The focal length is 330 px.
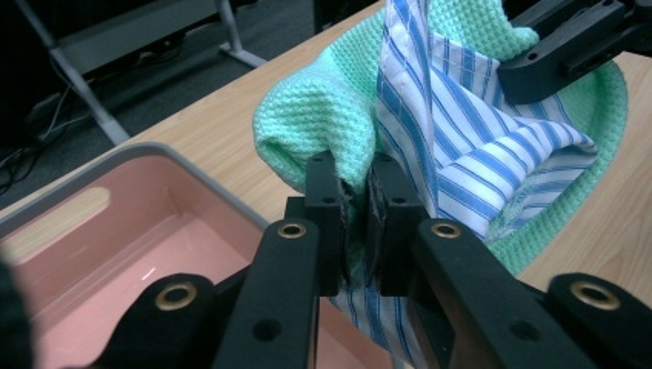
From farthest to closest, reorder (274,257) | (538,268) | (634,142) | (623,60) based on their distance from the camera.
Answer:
(623,60), (634,142), (538,268), (274,257)

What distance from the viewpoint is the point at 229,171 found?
1.207 feet

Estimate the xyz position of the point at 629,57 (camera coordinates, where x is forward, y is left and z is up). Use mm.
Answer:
(453, -418, 173)

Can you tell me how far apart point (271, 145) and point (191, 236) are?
0.759 ft

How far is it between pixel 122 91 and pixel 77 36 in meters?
0.414

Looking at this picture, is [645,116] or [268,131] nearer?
[268,131]

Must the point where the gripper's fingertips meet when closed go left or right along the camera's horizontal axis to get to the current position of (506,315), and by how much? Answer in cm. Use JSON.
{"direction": "right", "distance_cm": 1.6}

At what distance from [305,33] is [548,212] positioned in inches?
76.54

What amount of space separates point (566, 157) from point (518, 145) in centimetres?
3.4

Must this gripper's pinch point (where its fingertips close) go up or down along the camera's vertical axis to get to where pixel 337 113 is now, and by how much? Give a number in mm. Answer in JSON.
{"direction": "up", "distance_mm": 28}

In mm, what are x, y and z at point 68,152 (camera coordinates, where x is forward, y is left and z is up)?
(1431, 1111, 134)

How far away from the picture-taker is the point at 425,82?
98 millimetres

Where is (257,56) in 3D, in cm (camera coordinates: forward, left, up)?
(175.3, 35.3, 67.5)

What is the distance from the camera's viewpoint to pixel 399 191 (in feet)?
0.276

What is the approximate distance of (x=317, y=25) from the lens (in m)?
1.272

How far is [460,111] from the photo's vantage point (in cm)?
12.2

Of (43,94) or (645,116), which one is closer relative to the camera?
(645,116)

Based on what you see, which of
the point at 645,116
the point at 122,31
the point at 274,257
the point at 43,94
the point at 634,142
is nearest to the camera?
the point at 274,257

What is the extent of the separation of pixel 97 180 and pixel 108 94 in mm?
1761

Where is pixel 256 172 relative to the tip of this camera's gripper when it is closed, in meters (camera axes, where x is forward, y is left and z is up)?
(0.251, 0.085, 0.018)

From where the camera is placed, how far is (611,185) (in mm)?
316

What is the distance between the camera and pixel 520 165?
114mm

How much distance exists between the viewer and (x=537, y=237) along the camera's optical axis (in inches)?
5.83

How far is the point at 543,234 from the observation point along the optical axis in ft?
0.483

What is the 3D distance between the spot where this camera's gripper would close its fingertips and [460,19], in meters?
0.080

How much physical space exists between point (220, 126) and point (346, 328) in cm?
30.4
